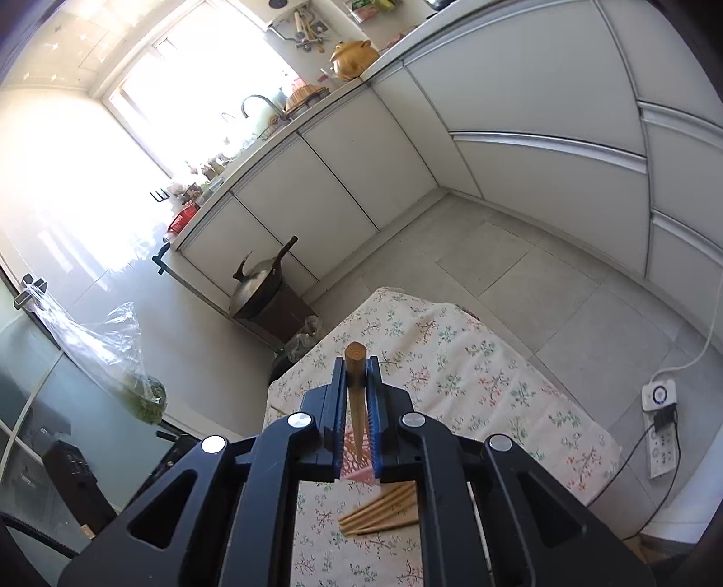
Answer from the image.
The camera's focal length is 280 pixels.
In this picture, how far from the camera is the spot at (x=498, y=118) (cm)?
55.8 cm.
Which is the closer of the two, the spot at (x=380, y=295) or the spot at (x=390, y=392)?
The spot at (x=390, y=392).
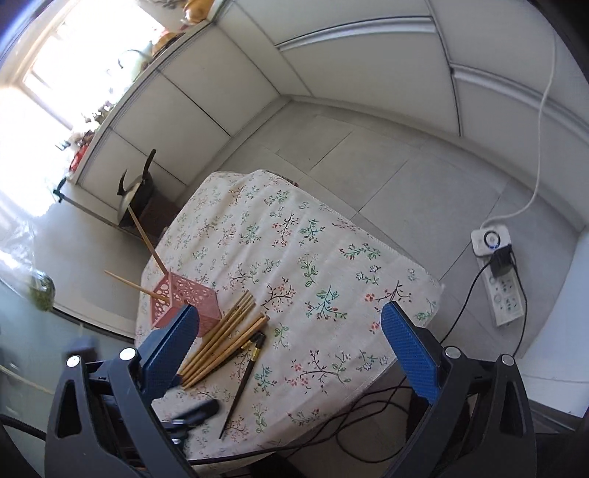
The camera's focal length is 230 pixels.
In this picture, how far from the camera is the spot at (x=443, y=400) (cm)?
4.2 cm.
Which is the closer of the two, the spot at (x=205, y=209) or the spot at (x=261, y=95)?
The spot at (x=205, y=209).
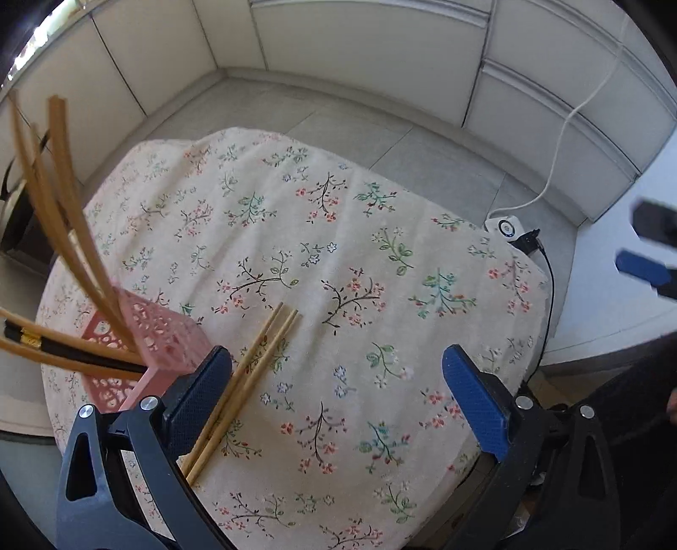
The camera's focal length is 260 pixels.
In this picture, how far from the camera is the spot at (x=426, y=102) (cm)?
53.0 cm.
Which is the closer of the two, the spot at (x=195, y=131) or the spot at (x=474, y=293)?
The spot at (x=474, y=293).
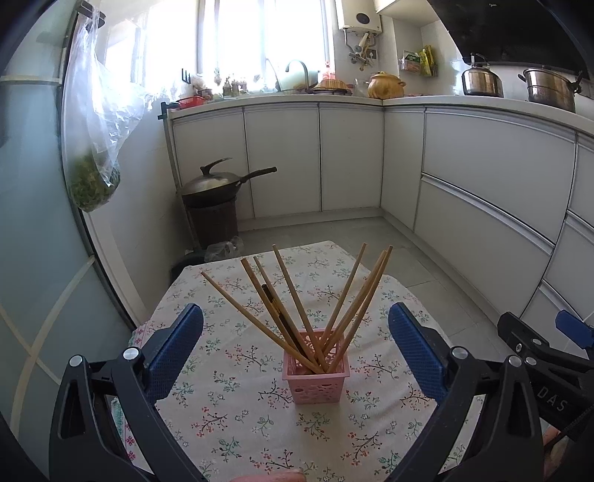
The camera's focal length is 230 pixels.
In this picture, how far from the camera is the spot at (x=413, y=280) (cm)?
90.2 cm.
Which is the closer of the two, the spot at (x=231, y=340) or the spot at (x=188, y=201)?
The spot at (x=231, y=340).
